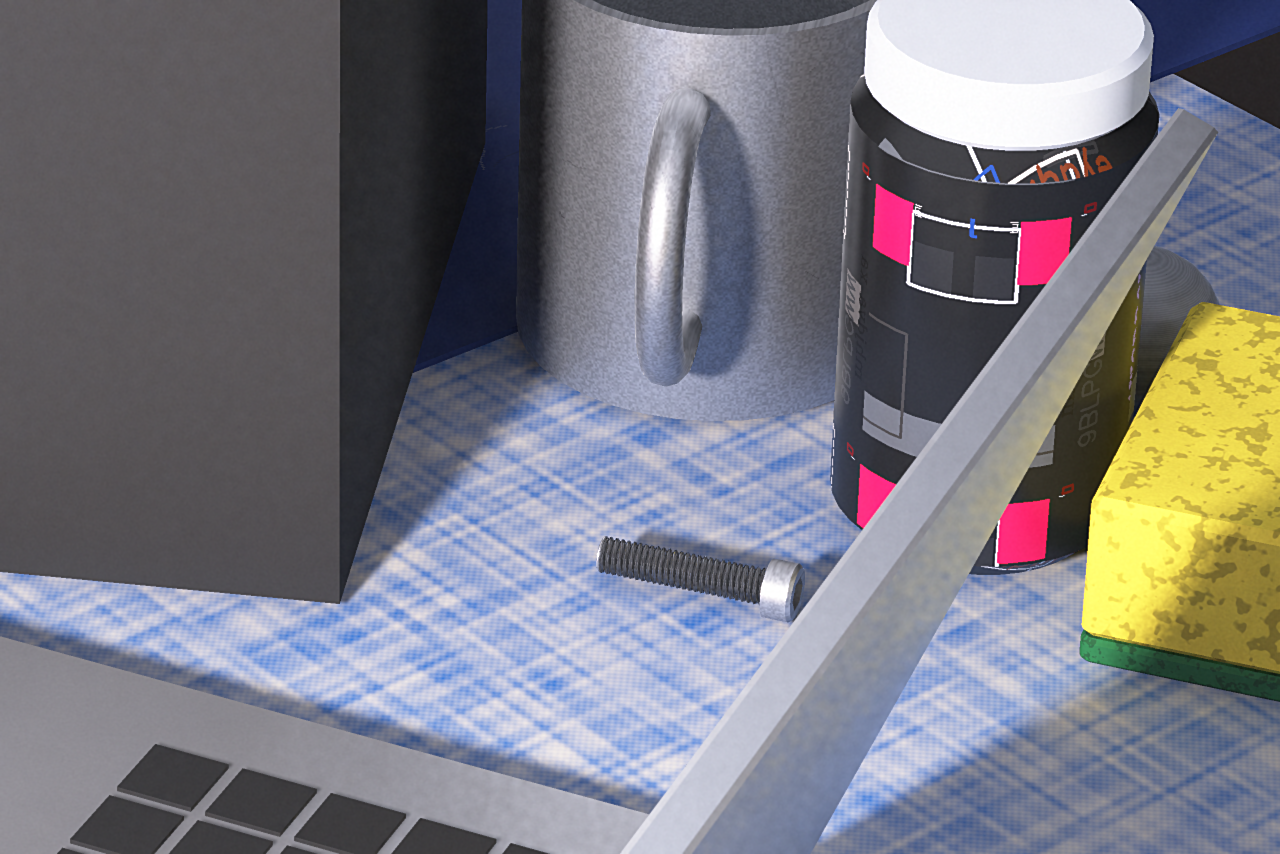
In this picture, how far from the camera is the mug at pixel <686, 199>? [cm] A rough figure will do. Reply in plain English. Close to 117 centimeters.
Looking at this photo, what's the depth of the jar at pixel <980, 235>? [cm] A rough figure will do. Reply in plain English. 113 centimeters, roughly.
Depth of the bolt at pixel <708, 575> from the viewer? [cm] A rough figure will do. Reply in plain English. About 117 centimeters.
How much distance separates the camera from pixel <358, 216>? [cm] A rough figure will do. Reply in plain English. Roughly 114 centimeters from the viewpoint.
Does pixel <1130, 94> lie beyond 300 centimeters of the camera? No
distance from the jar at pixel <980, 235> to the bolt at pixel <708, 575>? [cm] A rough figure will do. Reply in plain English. Around 9 centimeters.
